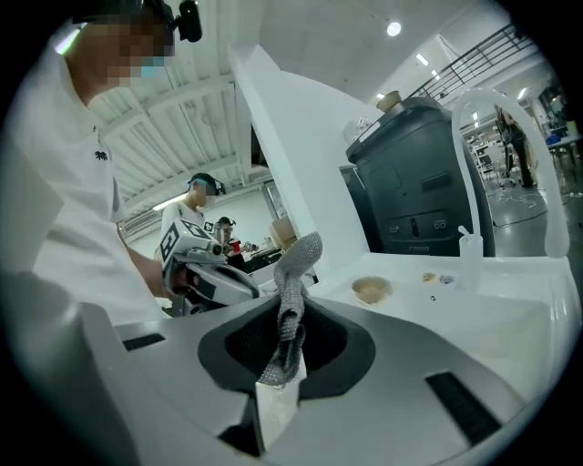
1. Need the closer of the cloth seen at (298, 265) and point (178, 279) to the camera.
Should be the cloth seen at (298, 265).
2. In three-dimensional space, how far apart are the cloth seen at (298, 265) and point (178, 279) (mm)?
roughly 187 mm
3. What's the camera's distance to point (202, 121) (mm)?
Depth: 1409 mm.
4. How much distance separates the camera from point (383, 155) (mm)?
I'd say 505 mm.
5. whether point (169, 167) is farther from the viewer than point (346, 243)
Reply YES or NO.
YES
